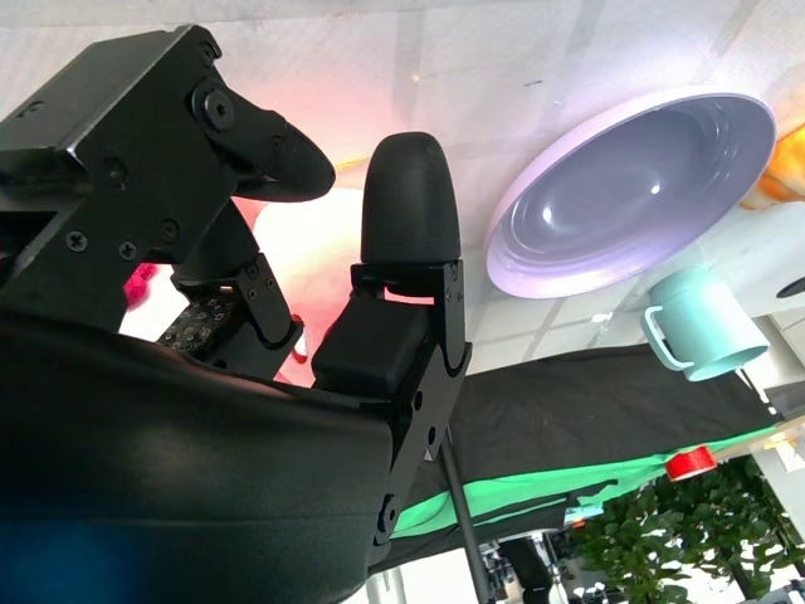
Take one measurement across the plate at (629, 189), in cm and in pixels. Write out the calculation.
Real size: about 18.7 cm
Opposite edges: (487, 239), (774, 144)
Apparent size = sqrt((774 - 487)^2 + (239 - 144)^2) = 302 px
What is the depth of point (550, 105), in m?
0.269
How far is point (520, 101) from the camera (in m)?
0.261
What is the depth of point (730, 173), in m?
0.331
